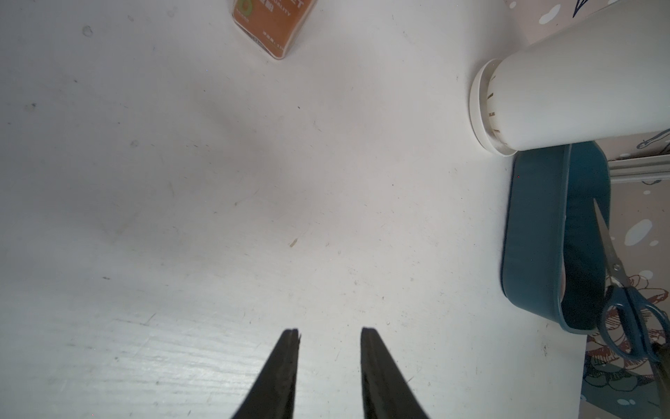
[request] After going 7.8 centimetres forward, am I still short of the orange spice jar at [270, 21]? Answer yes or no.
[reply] yes
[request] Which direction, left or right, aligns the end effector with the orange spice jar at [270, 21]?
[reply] left
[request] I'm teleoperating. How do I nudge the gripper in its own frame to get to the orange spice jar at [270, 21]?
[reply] 3.8 centimetres left / 11.8 centimetres up / 11.9 centimetres forward
